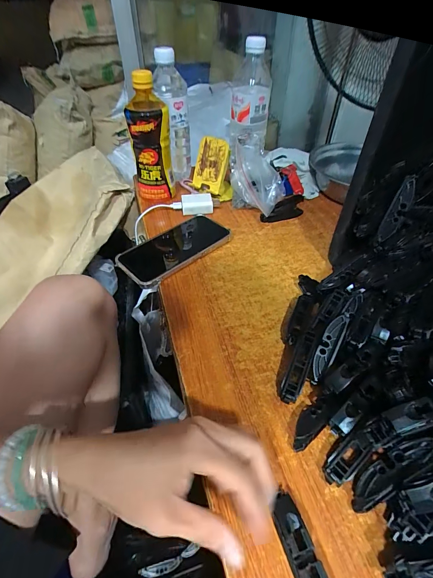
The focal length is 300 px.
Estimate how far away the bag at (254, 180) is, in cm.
53.0
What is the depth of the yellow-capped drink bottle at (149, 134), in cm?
50.0
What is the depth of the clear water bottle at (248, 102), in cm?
55.2
